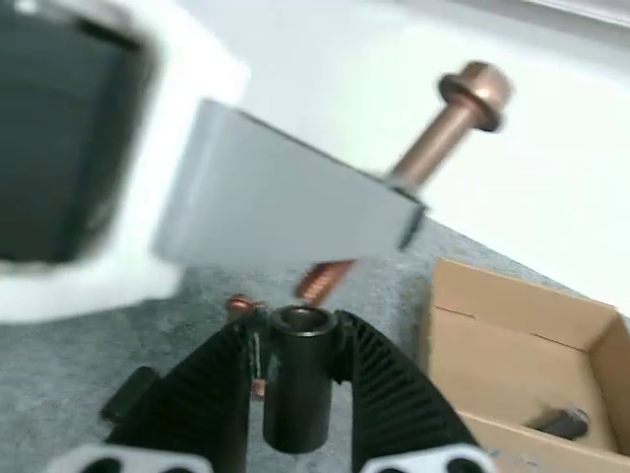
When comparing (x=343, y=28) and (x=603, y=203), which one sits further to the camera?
(x=343, y=28)

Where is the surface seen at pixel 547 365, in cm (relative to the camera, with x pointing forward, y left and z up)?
(36.3, -18.1, -10.4)

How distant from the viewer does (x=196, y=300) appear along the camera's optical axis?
34.7 centimetres

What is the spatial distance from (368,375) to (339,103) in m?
0.503

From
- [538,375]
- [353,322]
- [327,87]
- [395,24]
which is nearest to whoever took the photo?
[353,322]

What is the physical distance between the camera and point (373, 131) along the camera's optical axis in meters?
0.546

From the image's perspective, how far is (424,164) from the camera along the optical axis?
0.380 feet

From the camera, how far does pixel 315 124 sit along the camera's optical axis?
0.597 metres

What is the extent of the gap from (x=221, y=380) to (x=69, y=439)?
0.680 feet

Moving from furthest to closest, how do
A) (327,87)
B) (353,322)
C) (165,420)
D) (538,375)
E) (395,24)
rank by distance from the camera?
(327,87), (395,24), (538,375), (353,322), (165,420)

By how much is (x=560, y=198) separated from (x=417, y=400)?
16.41 inches

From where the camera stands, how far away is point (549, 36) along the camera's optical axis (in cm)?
39.8

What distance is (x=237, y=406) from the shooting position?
0.090 metres

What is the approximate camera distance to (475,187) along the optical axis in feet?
1.610

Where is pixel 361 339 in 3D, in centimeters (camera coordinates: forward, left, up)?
(11.3, -0.9, -2.6)

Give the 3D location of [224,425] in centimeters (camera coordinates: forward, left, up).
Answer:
(8.2, 1.9, -3.5)

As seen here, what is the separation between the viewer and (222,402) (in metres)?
0.088

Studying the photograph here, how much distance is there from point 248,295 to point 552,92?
332 millimetres

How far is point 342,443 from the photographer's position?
0.273 metres

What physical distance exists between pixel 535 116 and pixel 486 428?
12.09 inches

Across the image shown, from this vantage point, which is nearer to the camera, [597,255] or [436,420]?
[436,420]

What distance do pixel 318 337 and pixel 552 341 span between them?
13.63 inches

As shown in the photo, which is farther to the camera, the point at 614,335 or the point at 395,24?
the point at 395,24
